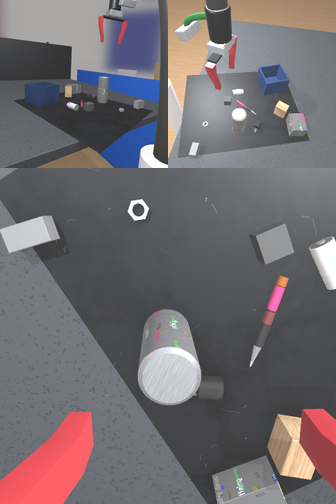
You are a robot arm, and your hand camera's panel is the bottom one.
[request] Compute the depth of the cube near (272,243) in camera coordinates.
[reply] 0.375 meters
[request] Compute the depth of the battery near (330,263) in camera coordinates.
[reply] 0.388 meters
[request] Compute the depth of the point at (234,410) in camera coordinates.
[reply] 0.468 meters
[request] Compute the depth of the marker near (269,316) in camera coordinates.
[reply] 0.419 meters
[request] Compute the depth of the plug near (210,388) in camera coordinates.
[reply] 0.428 meters
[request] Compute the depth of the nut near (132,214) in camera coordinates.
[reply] 0.383 meters
